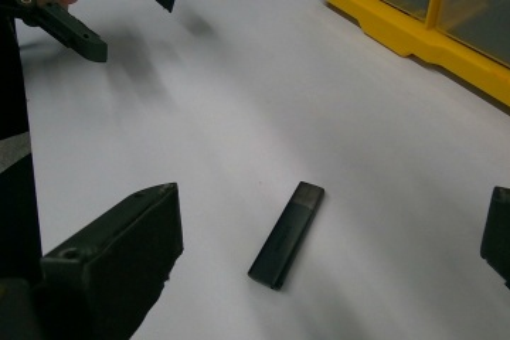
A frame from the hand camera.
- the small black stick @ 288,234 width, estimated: 1.6cm
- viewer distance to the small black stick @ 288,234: 16.4cm
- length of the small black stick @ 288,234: 6.1cm
